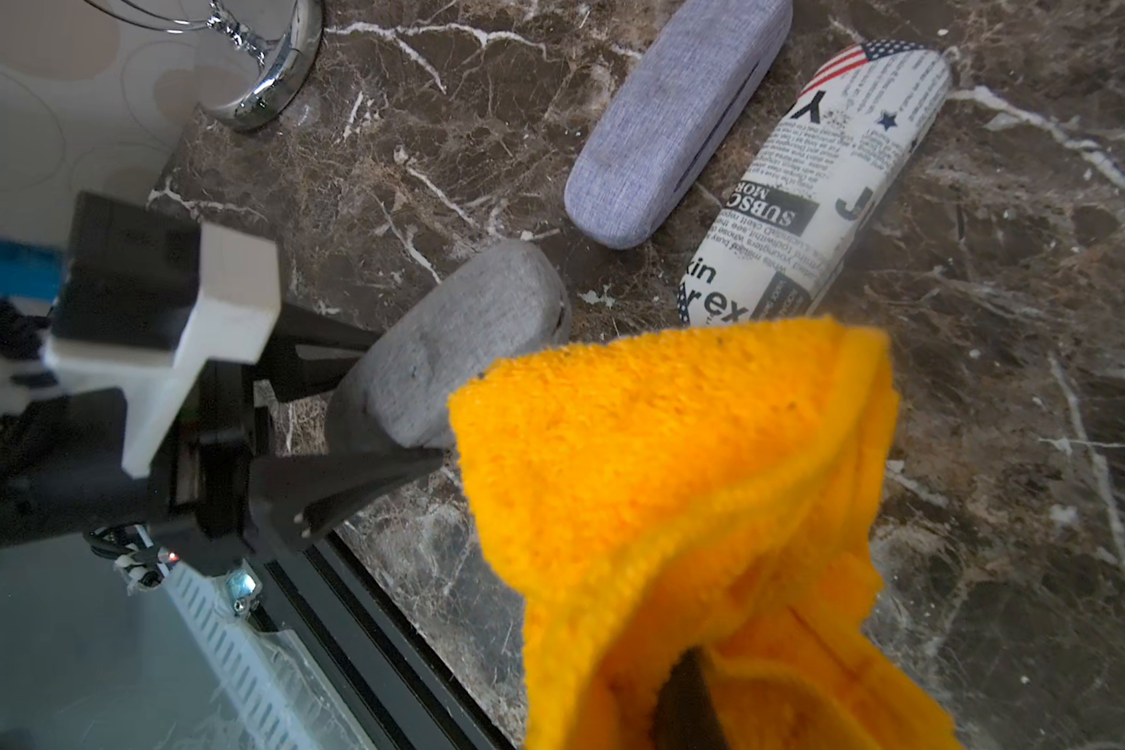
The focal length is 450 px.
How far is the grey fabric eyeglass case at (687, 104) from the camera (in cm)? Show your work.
Physical size ≈ 6.0 cm
Edge pixels: (635, 69), (727, 132)
Apparent size = sqrt((727 - 635)^2 + (132 - 69)^2) = 112 px
Depth = focal length * physical size / apparent size = 450 * 6.0 / 112 = 24.1 cm
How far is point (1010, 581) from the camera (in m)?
0.185
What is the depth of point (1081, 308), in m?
0.191
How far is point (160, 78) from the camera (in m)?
0.456
